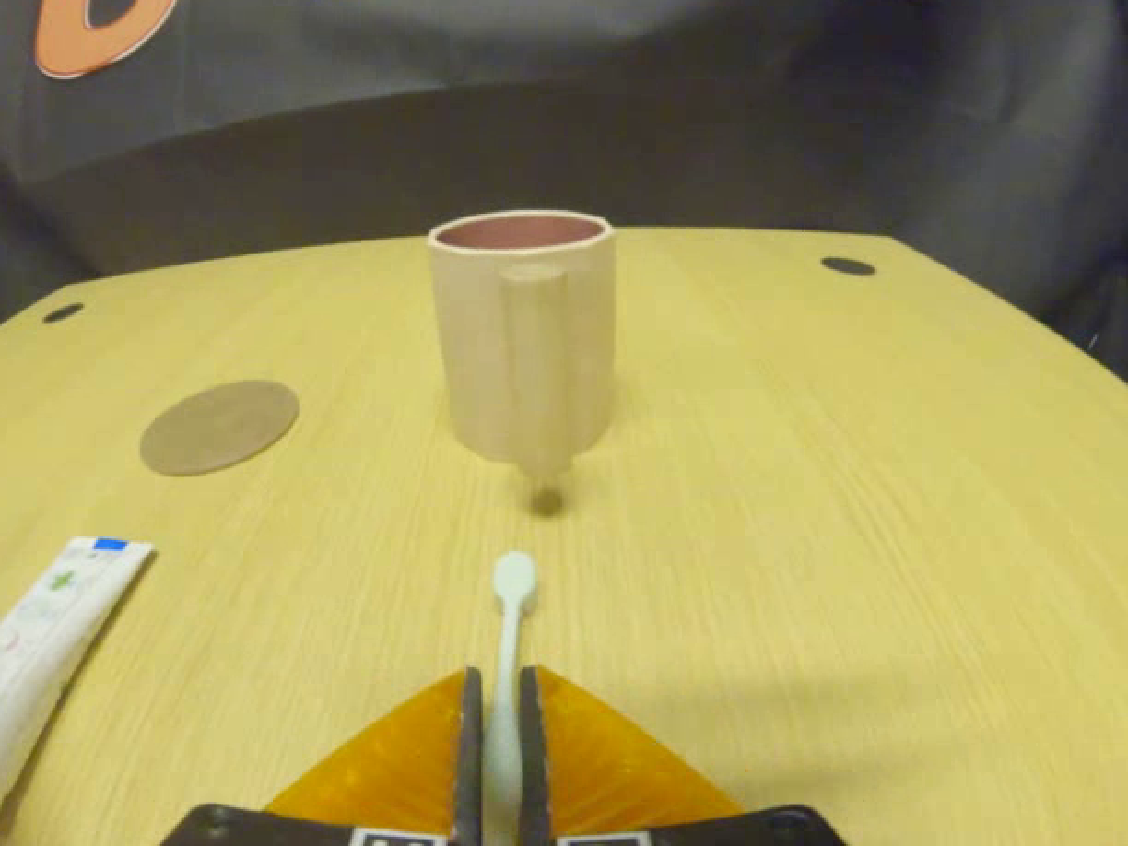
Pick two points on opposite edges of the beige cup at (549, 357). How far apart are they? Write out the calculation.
True size ≈ 7.1 cm
Edges: (443, 357), (614, 357)
Size in pixels = 614 − 443 = 171 px
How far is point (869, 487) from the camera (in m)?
0.219
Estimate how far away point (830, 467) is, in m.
0.234
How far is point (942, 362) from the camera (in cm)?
30.9
